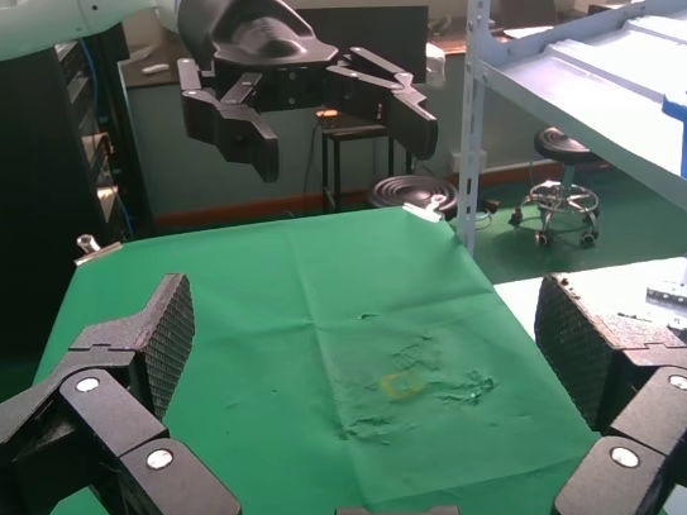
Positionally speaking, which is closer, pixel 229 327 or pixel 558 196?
pixel 229 327

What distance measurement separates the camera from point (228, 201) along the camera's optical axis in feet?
9.707

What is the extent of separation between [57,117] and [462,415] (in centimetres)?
162.5

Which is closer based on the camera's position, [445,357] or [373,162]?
[445,357]

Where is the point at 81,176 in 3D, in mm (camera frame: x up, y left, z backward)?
(267, 865, -1803)

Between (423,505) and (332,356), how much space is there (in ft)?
0.729

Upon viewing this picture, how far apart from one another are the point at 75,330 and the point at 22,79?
1243 mm

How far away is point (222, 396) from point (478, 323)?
13.09 inches

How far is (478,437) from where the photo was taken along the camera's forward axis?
0.561 meters

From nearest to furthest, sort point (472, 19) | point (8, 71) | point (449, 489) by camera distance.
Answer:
1. point (449, 489)
2. point (472, 19)
3. point (8, 71)

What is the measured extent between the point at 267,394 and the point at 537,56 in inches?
21.62

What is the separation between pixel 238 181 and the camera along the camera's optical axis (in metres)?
2.902

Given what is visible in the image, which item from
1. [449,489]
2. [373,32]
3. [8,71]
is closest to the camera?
[449,489]

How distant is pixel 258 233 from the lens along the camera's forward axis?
3.065 ft

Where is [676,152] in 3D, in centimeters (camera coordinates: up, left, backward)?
(8.6, -27.1, -45.2)

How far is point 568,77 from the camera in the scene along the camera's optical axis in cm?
64.7

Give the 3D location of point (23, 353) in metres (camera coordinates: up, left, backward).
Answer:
(-0.362, 1.204, -2.043)

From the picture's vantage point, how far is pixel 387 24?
2.284m

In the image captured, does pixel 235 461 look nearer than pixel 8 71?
Yes

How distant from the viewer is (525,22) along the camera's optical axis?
9.560ft

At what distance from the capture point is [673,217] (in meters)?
2.841

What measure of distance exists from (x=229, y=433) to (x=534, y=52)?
611 mm

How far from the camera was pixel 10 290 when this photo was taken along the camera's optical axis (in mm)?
1921
